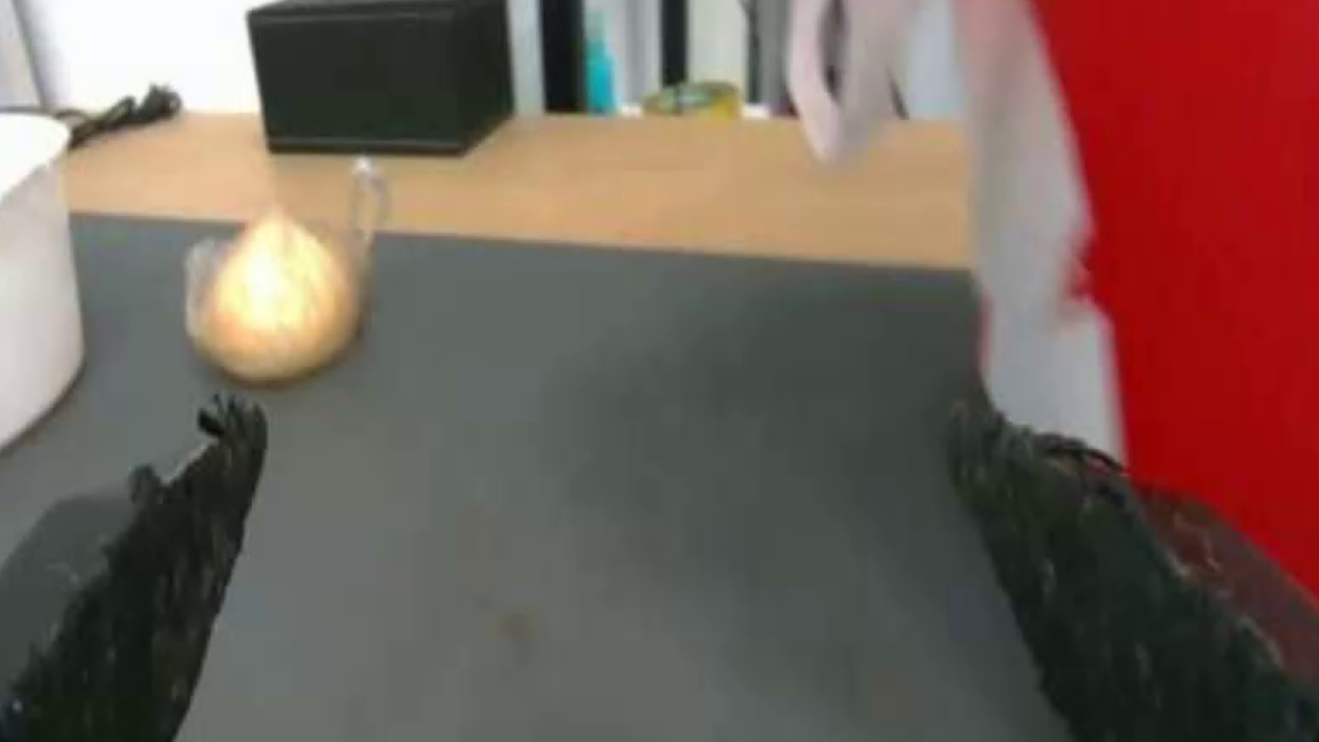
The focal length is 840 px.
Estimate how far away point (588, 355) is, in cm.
43.6
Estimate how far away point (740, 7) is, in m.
1.752
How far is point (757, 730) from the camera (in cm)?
26.0
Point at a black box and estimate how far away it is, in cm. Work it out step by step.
Location: (382, 64)
Edges: (257, 77), (508, 62)
Apparent size = sqrt((508 - 257)**2 + (77 - 62)**2) = 251 px
Physical size ~ 22.6 cm
Distance from the camera = focal length * physical size / apparent size = 840 * 22.6 / 251 = 75.6 cm
